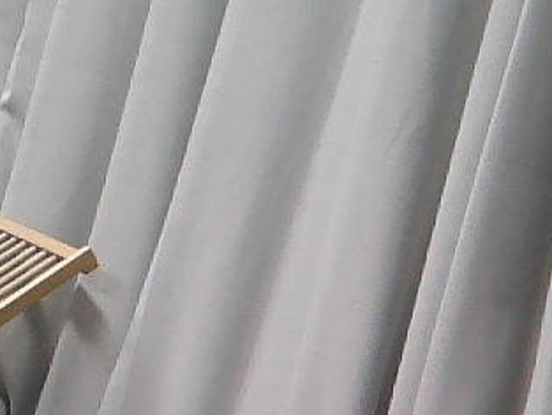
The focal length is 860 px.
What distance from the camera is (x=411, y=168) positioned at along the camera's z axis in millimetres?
744

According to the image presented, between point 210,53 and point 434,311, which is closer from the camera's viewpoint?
point 434,311

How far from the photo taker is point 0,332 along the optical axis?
112.3 cm

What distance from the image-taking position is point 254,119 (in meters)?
0.875

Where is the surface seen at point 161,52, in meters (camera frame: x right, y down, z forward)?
(-0.122, -0.167, 0.971)

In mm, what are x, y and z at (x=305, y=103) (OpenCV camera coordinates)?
(30, -103, 867)

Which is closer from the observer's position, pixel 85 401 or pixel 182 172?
pixel 182 172

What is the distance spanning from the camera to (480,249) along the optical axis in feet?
2.200

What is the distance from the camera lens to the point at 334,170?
0.824m

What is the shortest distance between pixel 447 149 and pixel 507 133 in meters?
0.086

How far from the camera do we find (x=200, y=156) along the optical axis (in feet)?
2.978

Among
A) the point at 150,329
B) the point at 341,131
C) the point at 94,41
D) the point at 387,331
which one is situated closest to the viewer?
the point at 387,331

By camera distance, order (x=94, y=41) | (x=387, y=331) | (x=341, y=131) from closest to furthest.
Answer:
(x=387, y=331) → (x=341, y=131) → (x=94, y=41)

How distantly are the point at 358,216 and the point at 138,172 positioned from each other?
0.316 m

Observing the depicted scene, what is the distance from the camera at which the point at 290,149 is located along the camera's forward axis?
0.873 meters

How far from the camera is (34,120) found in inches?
43.95

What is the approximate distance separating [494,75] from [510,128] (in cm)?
4.8

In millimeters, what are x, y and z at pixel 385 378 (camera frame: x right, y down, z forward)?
(96, 152, 753)

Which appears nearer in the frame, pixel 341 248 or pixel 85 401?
pixel 341 248

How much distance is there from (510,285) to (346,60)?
0.967 feet

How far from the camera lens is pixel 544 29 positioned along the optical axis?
660 millimetres

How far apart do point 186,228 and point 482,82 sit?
0.358m

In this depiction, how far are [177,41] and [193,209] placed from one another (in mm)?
188
